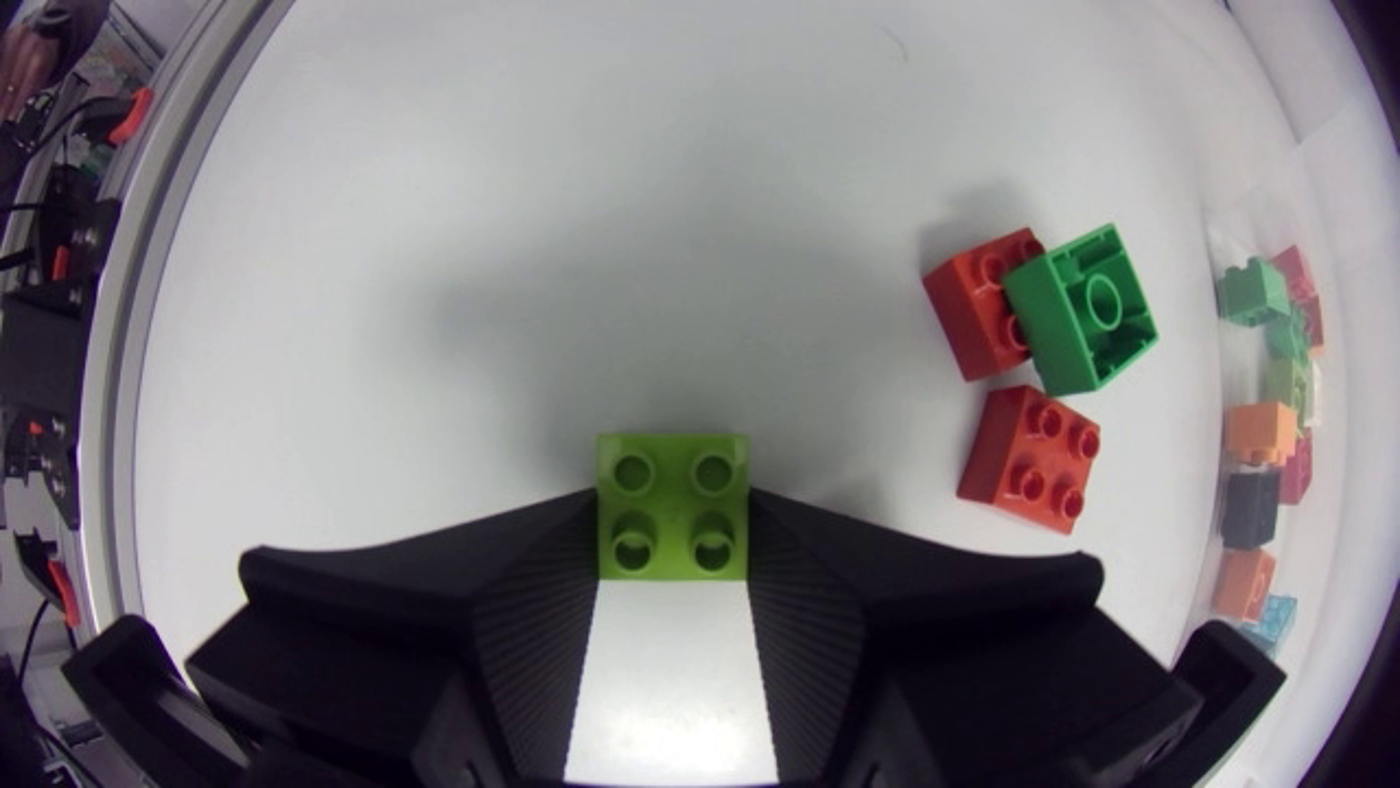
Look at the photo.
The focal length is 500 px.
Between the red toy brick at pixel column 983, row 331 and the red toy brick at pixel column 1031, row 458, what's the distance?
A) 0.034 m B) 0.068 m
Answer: A
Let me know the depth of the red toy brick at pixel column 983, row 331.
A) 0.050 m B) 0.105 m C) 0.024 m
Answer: B
